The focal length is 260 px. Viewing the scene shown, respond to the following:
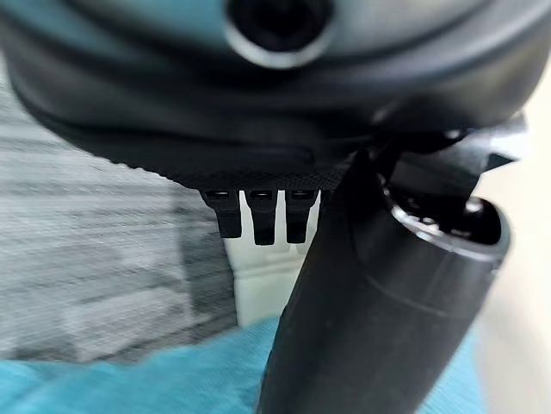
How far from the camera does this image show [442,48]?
42mm

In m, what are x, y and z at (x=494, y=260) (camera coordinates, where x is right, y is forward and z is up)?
(0.040, 0.050, -0.008)

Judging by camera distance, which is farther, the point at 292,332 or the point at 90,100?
the point at 292,332

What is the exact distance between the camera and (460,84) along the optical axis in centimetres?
4.5

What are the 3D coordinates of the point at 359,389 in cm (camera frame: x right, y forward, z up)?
(1.8, 6.6, -4.3)

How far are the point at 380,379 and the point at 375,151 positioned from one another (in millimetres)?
54

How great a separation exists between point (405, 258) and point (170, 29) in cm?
5.6

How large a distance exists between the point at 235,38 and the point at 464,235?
0.06 meters

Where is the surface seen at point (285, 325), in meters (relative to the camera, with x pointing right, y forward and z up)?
(-0.001, 0.082, -0.034)

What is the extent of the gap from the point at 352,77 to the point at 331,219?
32 millimetres

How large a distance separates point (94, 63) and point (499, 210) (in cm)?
8.8

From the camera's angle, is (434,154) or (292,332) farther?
(292,332)

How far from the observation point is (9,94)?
0.28 m

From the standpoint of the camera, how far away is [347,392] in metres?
0.07

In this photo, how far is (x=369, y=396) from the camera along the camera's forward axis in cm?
6.6

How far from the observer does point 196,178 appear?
0.08 metres

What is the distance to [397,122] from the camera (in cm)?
5.1

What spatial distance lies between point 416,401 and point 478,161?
0.06 metres

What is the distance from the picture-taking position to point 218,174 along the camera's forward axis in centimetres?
8.1

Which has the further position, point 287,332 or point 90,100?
point 287,332

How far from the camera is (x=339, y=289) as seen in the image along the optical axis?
6.1 cm
